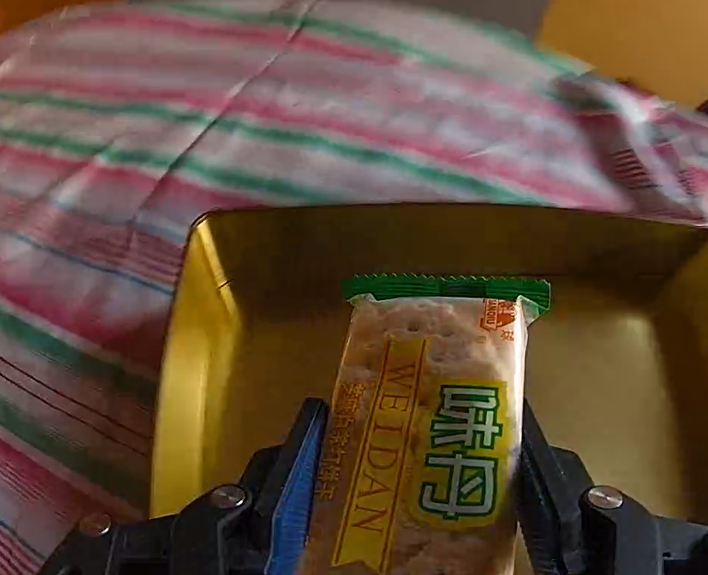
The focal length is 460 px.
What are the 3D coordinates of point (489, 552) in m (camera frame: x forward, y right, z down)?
(0.082, 0.027, 0.056)

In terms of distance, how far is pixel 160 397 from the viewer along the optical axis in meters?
0.141

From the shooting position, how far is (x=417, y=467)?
0.320ft

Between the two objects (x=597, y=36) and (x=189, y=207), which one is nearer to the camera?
(x=189, y=207)

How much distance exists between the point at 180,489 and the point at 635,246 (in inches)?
9.34

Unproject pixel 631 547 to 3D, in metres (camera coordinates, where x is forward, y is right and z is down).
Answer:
(0.058, 0.045, 0.045)

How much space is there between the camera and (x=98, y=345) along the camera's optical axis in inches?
7.95

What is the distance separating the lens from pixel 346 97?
0.302 meters

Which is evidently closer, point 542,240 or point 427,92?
point 542,240

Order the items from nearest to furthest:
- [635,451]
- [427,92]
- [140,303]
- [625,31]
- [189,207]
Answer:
[635,451], [140,303], [189,207], [427,92], [625,31]

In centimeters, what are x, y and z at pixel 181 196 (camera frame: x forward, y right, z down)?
(25.1, -10.1, -5.2)

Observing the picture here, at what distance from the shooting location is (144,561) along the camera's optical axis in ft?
0.224

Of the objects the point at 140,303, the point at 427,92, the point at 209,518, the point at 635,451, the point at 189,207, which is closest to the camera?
the point at 209,518

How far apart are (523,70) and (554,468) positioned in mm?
344

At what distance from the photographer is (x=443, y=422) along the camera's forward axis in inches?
4.06

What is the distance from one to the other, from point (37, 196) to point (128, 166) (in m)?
0.070

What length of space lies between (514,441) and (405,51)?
323 millimetres

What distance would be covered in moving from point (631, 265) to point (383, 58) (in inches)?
9.34

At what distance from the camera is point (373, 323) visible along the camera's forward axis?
12.9 centimetres

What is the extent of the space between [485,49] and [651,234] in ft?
0.736

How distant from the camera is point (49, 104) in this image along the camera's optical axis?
0.303 meters

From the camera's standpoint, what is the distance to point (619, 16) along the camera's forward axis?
24.27 inches

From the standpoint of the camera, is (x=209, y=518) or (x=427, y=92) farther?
(x=427, y=92)
